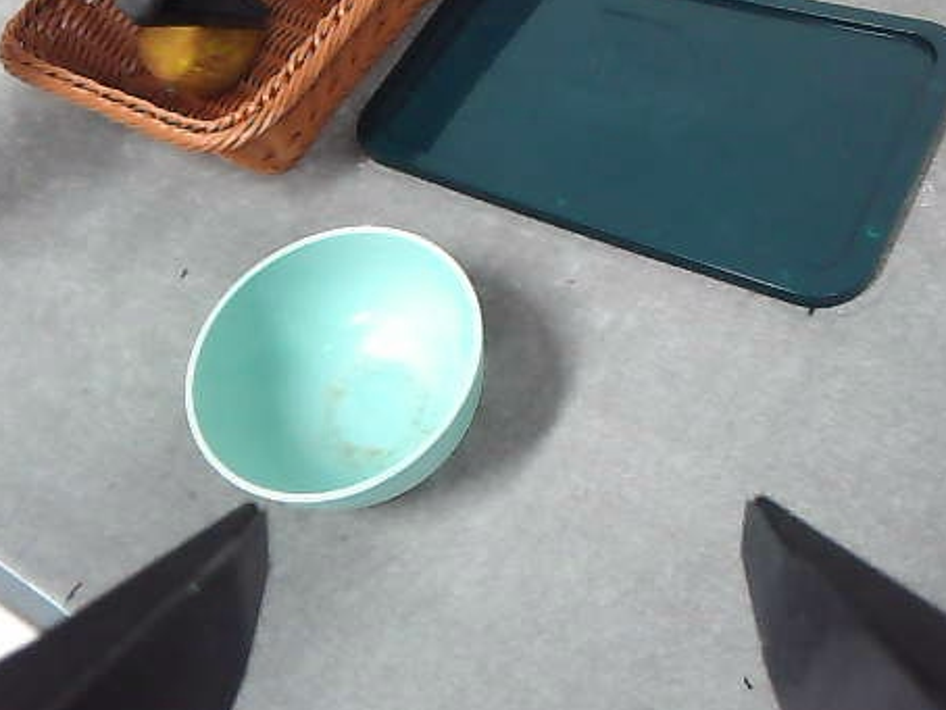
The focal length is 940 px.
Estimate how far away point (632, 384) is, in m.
0.389
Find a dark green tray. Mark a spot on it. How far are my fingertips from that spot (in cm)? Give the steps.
Where the fingertips would meet: pixel (512, 531), depth ≈ 12.3 cm
Dark green tray: pixel (694, 111), depth ≈ 45.0 cm
Forward = object depth - fingertip depth = 45.0 - 12.3 = 32.7 cm
Right of the fingertips ≈ 9.0 cm
Down from the fingertips ≈ -12.3 cm
Distance = √(forward² + right² + down²) = √(32.7² + 9.0² + (-12.3)²) = 36.1 cm
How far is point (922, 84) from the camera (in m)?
0.429
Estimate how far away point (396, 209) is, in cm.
46.5
